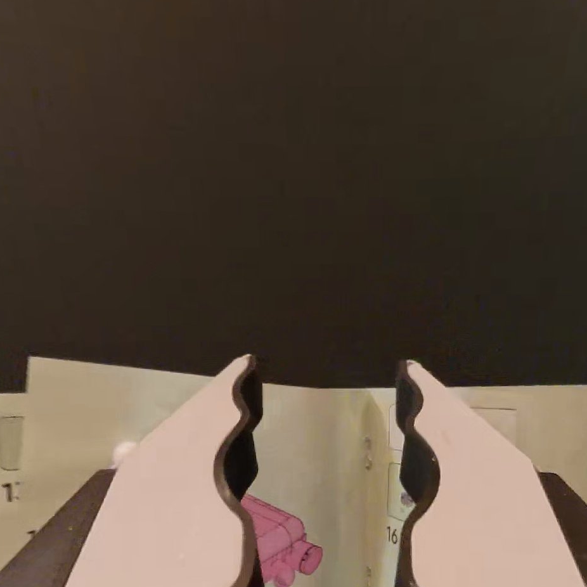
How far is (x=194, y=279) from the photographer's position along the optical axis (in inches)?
7.29

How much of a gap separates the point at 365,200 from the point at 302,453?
0.101 metres

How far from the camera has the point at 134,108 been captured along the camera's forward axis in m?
0.183

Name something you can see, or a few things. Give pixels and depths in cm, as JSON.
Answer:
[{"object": "booklet", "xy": [322, 475], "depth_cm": 18.2}]

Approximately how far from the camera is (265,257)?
0.194 metres

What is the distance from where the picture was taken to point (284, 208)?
0.199 m

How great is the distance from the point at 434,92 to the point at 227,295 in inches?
4.73

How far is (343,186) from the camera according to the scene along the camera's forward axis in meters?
0.208

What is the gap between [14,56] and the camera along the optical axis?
17.4cm

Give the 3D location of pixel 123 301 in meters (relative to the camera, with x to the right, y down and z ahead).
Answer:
(-0.055, 0.005, 0.177)

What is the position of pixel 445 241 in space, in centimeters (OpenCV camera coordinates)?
(6.5, -2.0, 22.2)

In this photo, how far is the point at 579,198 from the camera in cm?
25.0

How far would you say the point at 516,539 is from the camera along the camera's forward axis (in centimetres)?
7.0
